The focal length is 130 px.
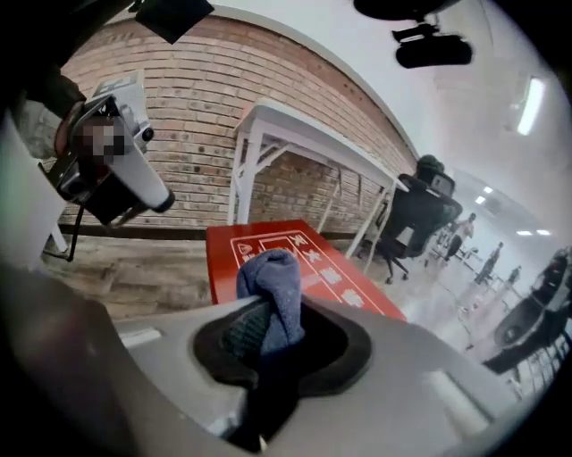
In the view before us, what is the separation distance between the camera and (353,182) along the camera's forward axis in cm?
122.6

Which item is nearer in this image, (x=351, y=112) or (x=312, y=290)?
(x=312, y=290)

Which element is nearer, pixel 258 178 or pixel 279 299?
pixel 279 299

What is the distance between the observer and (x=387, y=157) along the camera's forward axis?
1266 mm

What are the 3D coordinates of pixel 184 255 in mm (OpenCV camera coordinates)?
(-660, 183, 738)

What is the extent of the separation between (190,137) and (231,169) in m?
0.301

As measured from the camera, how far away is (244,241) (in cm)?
19.1

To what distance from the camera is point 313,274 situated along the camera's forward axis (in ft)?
0.540

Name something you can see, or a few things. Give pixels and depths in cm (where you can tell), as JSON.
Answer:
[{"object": "cloth", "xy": [273, 286], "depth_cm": 9.0}, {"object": "brick wall", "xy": [180, 108]}]

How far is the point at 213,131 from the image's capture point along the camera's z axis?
606mm

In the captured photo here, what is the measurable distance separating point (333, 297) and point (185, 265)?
34.15 inches

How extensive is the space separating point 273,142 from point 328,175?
64.8 centimetres

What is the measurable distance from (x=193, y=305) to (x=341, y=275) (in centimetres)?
68.8

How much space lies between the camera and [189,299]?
52.7cm

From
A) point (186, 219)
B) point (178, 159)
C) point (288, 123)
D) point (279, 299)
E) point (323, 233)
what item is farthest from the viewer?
point (323, 233)

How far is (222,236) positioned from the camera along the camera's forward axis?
0.621 ft

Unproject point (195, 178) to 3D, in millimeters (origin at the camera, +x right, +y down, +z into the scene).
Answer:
(-553, -297, 695)

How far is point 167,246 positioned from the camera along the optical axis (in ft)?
2.427
